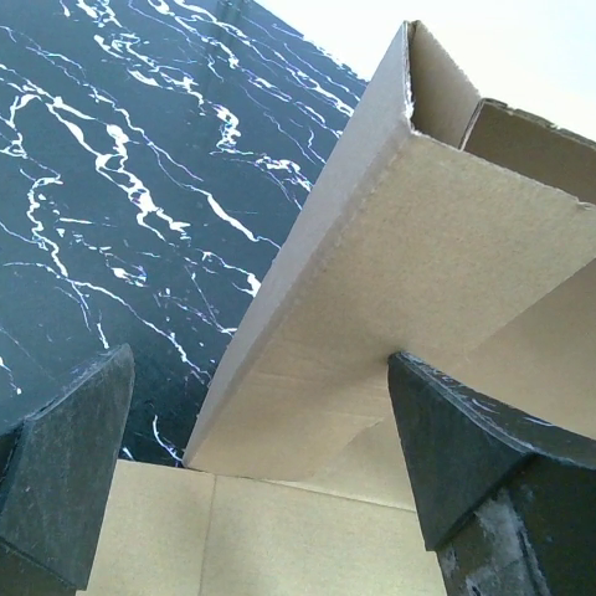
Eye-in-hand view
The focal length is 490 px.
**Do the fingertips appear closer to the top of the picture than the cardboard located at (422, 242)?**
No.

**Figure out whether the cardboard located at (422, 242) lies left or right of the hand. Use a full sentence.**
Relative to my fingers, the cardboard located at (422, 242) is on my right.

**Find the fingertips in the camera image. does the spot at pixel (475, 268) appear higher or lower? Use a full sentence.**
In the camera image, the spot at pixel (475, 268) appears higher than the fingertips.

